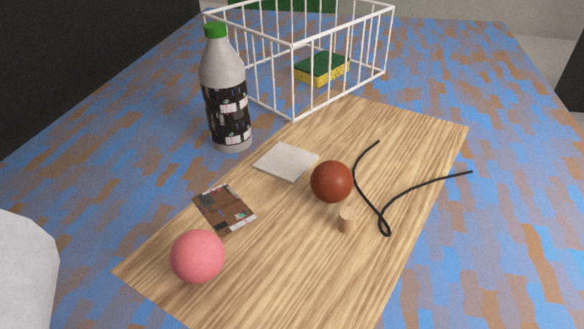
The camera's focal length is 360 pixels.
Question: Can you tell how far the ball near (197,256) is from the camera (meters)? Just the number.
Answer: 0.360

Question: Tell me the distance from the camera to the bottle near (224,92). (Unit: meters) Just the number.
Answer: 0.509

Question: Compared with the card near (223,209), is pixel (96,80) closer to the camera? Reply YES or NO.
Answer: NO

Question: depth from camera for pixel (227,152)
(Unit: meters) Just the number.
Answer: 0.574

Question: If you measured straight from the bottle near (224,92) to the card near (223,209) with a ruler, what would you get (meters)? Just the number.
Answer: 0.164

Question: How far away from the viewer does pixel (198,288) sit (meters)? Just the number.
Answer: 0.388

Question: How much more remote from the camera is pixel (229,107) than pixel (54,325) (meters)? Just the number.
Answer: 0.165

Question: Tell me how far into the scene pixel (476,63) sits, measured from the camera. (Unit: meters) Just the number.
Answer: 0.822

